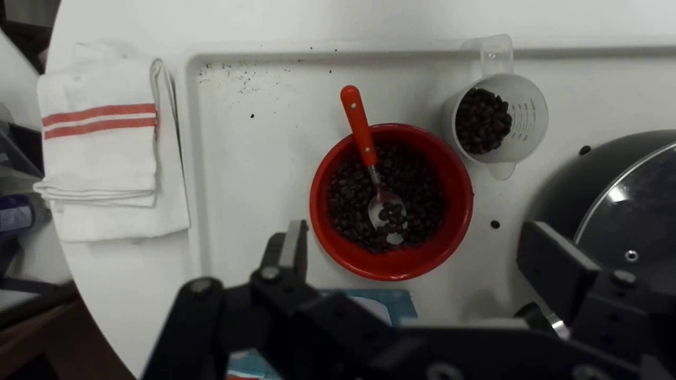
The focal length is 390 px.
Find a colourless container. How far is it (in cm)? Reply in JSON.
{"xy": [531, 114], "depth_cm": 35.3}
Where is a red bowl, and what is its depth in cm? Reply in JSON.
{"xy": [391, 270], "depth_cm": 40.4}
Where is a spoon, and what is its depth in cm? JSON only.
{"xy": [360, 124], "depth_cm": 33.4}
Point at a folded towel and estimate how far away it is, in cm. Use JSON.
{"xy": [105, 153], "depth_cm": 40.2}
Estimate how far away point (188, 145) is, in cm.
42.1
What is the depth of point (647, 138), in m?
0.37
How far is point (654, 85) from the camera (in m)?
0.41
